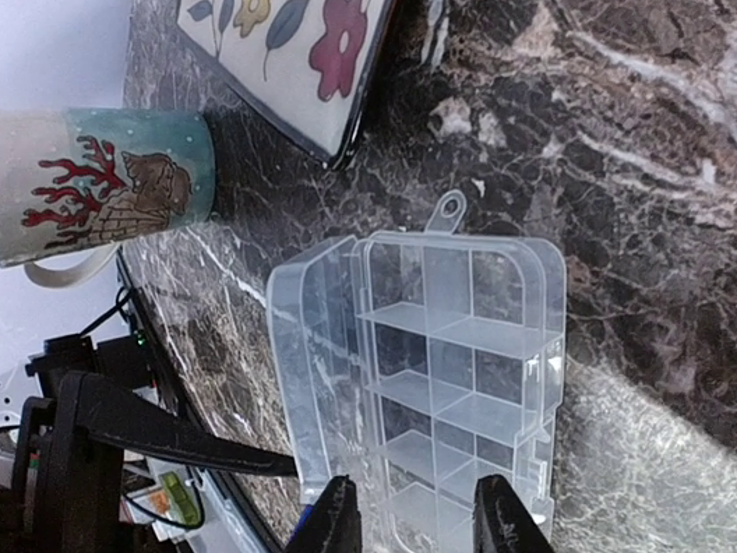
Query: Tell me how much farther the gripper must advance to line up with the flowered tray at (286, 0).
[A] 0.078 m
[B] 0.138 m
[C] 0.045 m
Result: B
Query: If I want the fingers aimed exactly at the flowered tray, how do I shift them without going forward?
[A] right by 0.053 m; up by 0.106 m
[B] right by 0.053 m; down by 0.106 m
[C] left by 0.053 m; up by 0.106 m
[D] left by 0.053 m; down by 0.106 m
Result: C
